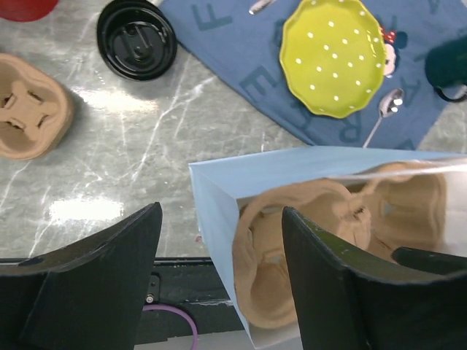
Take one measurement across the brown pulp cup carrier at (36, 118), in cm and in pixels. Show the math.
Actual span ≈ 10.0 cm
Opposite edges: (36, 68), (36, 157)
Span in pixels = 157 − 68 = 89 px
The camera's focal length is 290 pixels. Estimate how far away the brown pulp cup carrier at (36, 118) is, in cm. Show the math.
Depth = focal length × actual span / span in pixels = 290 × 10.0 / 89 = 32.6 cm
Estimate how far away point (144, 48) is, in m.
0.351
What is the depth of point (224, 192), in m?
0.211
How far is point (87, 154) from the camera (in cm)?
40.2
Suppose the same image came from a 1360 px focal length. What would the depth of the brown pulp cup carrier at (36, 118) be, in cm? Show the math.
Depth = focal length × actual span / span in pixels = 1360 × 10.0 / 89 = 152.8 cm
